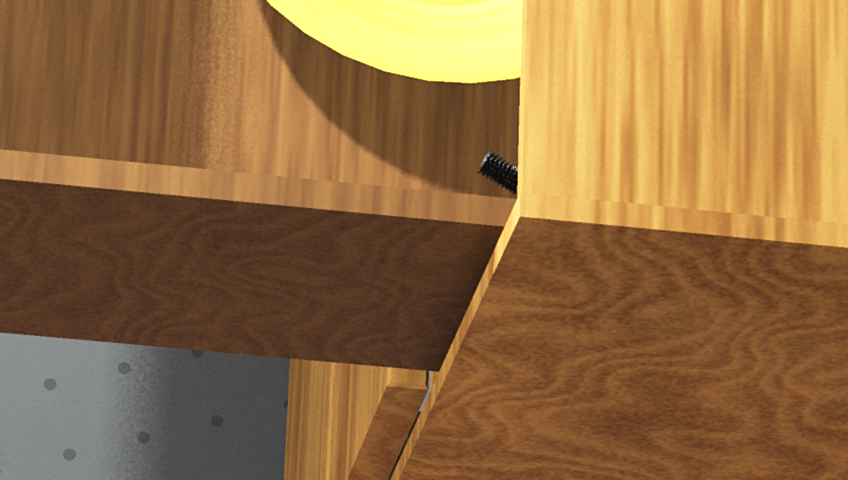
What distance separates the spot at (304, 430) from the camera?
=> 123.8 centimetres
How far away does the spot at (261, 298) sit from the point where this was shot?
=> 97.7 centimetres
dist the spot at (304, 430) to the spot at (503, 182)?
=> 22.8 centimetres
